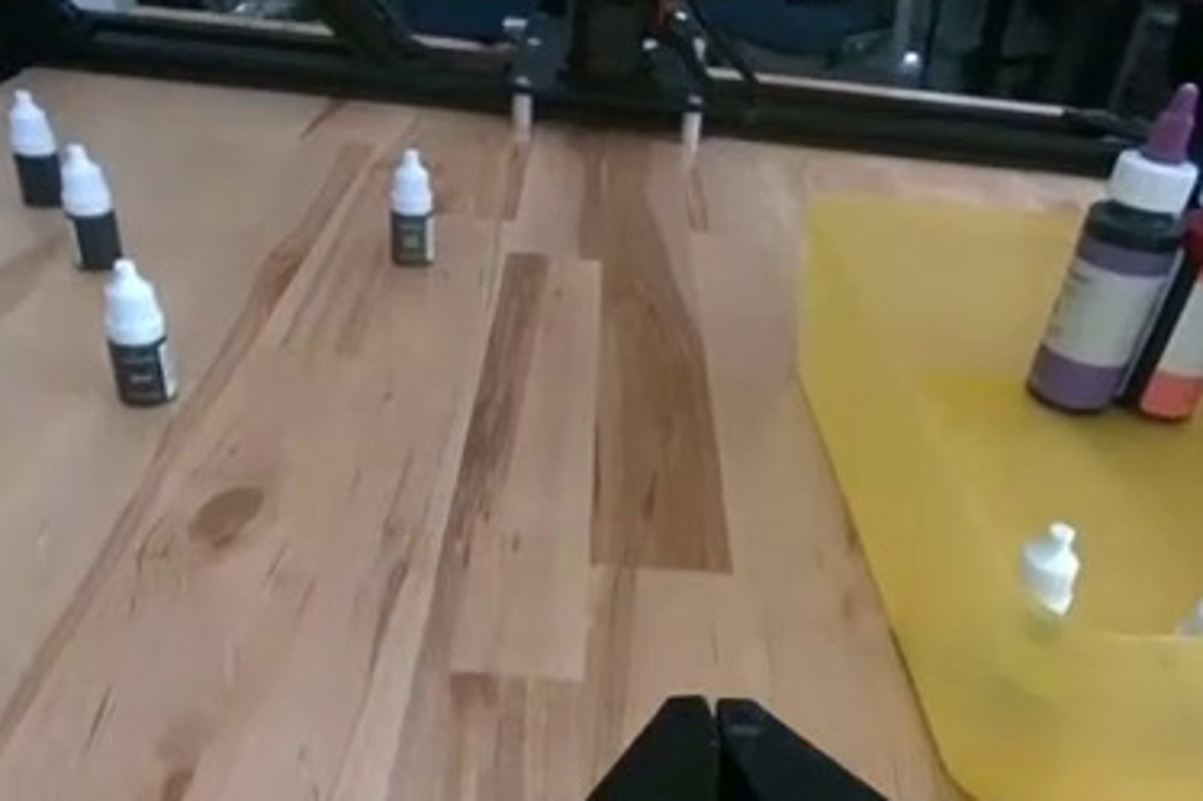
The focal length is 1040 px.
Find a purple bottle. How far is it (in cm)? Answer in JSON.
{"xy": [1130, 246], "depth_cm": 38.3}
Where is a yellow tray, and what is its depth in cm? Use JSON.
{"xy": [1108, 718], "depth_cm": 22.8}
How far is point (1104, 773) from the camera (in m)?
0.24
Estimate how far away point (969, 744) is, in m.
0.25
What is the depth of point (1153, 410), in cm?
42.3
